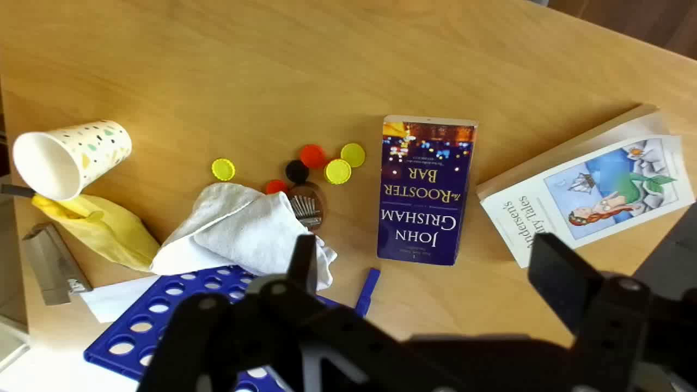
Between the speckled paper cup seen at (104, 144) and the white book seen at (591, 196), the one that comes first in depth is the white book.
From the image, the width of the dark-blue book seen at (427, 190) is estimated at 11cm.
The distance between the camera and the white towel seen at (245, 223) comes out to 51cm.
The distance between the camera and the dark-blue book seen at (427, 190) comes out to 49cm.
